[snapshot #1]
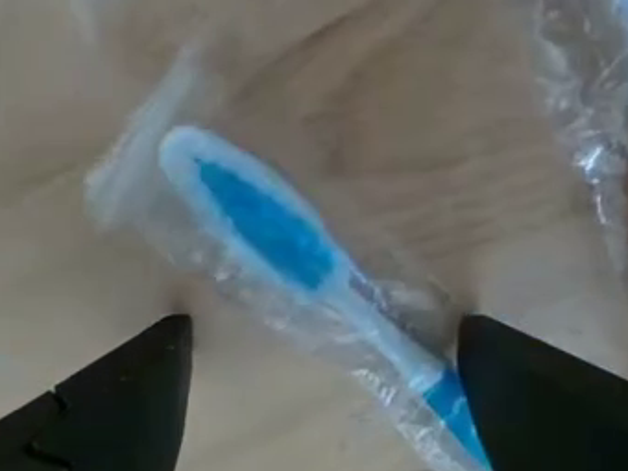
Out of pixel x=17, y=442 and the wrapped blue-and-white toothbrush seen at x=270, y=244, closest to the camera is pixel x=17, y=442.
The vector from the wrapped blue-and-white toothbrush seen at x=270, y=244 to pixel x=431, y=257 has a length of 2.9 centimetres.
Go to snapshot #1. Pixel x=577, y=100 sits 9.6 centimetres from the camera.
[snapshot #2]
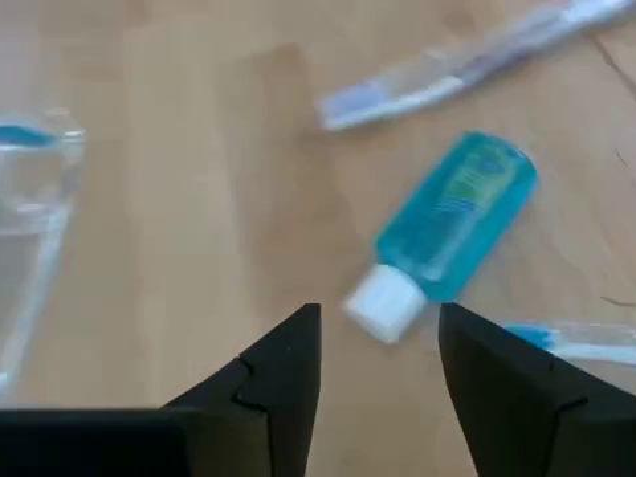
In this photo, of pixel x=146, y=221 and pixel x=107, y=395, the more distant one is pixel x=146, y=221.
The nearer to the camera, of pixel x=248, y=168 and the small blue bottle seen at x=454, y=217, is the small blue bottle seen at x=454, y=217.
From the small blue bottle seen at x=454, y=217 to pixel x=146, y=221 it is 13.3 centimetres.
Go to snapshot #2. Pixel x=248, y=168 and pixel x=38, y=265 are 10.2 centimetres apart.
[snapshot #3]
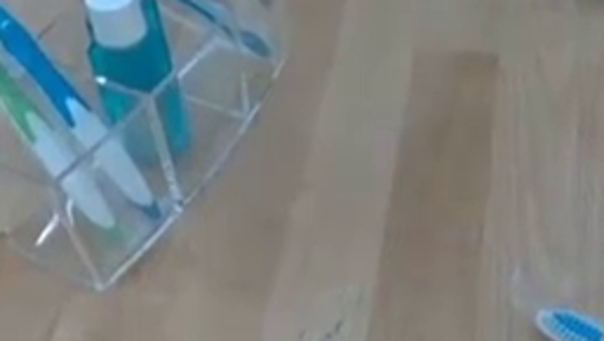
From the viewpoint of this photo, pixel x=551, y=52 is 44.5 centimetres away.
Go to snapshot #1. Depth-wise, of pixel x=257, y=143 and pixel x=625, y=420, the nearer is pixel x=625, y=420.
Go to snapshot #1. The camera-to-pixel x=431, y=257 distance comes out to 10.9 centimetres.
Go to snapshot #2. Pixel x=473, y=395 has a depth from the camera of 8.2 centimetres.
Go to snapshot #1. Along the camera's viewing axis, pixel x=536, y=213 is 10.6 centimetres out.
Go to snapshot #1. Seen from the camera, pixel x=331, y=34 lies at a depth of 8.8 centimetres.
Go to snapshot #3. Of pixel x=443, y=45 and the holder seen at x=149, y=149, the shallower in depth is the holder seen at x=149, y=149.
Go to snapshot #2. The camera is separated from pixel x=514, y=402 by 6.6 centimetres.
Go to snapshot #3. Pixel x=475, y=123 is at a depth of 41.3 centimetres.
